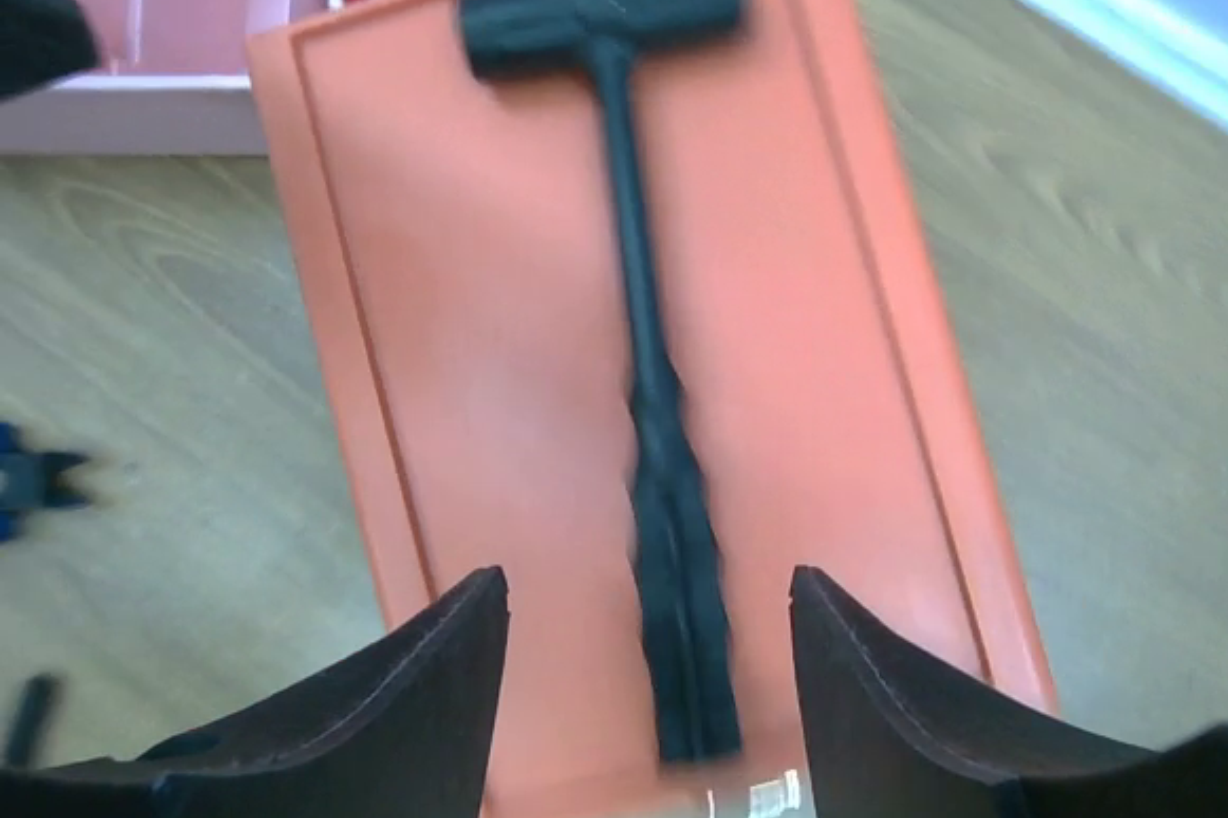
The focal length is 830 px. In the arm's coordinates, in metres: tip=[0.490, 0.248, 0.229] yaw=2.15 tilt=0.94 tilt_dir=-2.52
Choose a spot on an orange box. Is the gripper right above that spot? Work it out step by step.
Orange box: pixel (449, 208)
Spot straight below the gripper: (666, 574)
Gap right in the image ≈ -0.057 m
Gap up in the image ≈ 0.096 m
Image right, in the arm's axes = (cos(yaw), sin(yaw)) = (cos(2.15), sin(2.15)) = (-0.547, 0.837)
Image up, in the arm's axes = (-sin(yaw), cos(yaw)) = (-0.837, -0.547)
Move = gap right × image right + gap up × image up = -0.057 × (-0.547, 0.837) + 0.096 × (-0.837, -0.547) = (-0.049, -0.100) m
Goal = tip + move = (0.490, 0.248) + (-0.049, -0.100) = (0.441, 0.148) m
Length of the move = √((-0.049)² + (-0.100)²) = 0.111 m
Lined up (within 0.02 m)? 0.111 ≥ 0.02, so no
